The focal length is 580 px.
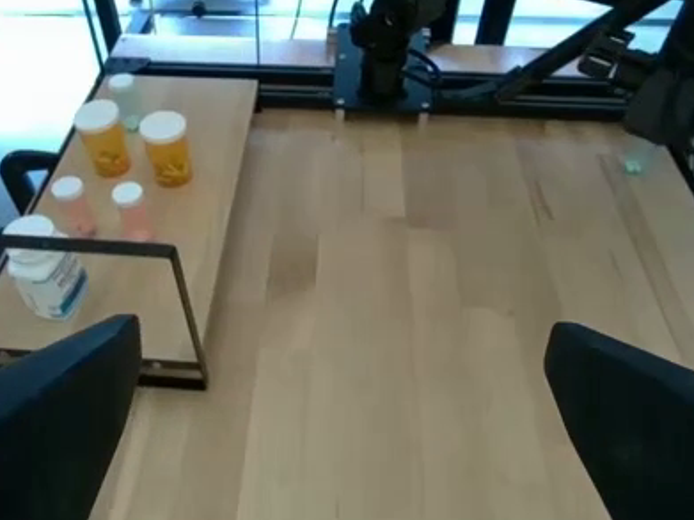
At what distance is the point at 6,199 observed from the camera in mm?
1706

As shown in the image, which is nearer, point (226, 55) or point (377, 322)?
point (377, 322)

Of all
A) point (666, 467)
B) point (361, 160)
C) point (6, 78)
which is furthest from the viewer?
point (6, 78)

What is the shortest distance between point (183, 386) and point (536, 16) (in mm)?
2289

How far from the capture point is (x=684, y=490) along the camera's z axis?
3.08 inches

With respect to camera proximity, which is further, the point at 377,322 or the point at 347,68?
the point at 347,68

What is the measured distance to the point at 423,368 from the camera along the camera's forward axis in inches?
20.25

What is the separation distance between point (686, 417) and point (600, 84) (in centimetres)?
80.0

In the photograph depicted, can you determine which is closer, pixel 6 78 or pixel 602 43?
pixel 602 43

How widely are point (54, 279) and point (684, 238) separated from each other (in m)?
0.62

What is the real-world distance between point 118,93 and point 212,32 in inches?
73.02

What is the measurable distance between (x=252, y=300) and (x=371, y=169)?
231 mm

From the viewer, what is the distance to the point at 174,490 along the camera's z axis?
1.411ft

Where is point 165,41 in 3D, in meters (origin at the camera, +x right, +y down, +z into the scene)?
(-0.262, -0.316, 0.800)

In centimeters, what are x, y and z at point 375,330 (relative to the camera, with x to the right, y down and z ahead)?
(2.4, 6.5, 53.7)

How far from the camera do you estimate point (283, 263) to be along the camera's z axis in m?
0.58

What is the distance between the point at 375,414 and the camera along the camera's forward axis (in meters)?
0.48

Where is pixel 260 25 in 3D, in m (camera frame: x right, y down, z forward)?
(-0.352, -0.941, 2.258)

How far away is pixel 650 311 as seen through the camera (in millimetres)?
573

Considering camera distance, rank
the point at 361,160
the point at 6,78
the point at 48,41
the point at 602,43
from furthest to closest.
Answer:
the point at 48,41 → the point at 6,78 → the point at 361,160 → the point at 602,43

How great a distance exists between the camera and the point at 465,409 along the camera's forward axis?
1.616 feet

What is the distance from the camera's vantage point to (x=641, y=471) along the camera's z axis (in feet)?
0.28

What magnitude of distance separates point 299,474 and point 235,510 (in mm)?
55
